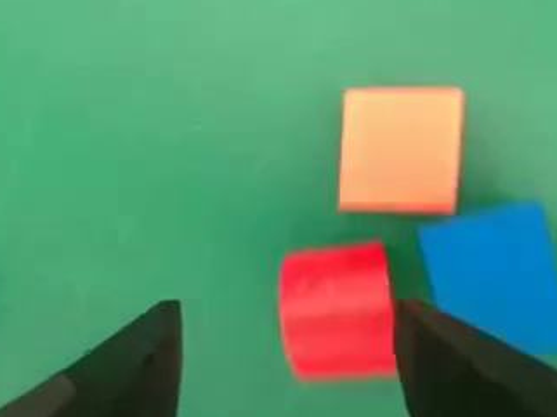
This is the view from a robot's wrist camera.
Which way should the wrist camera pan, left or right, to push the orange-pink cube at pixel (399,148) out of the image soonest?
left
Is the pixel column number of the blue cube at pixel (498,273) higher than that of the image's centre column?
yes
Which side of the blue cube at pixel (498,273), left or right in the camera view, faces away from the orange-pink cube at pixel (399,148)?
right
